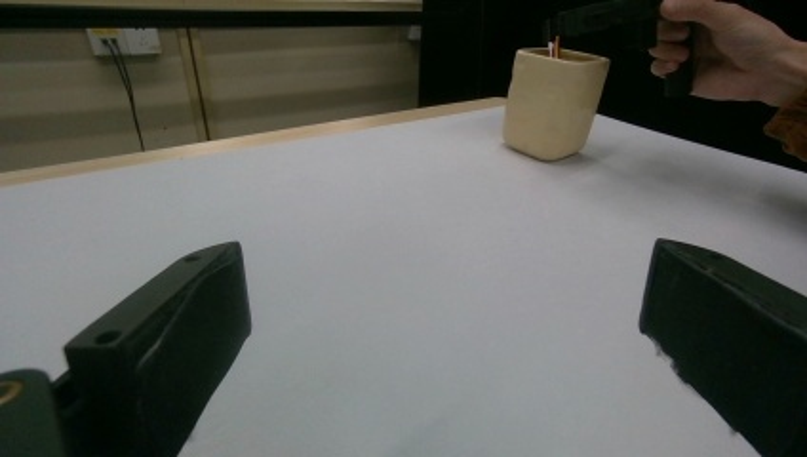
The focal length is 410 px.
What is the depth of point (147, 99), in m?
1.26
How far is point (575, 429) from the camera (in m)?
0.19
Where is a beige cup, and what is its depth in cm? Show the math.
Pixel: (556, 84)
Edges: (509, 95), (595, 112)
Apparent size = √((595 - 509)² + (112 - 95)²) = 88 px
True size ≈ 9.7 cm
Distance = focal length × true size / apparent size = 410 × 9.7 / 88 = 45.2 cm
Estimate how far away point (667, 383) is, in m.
0.22
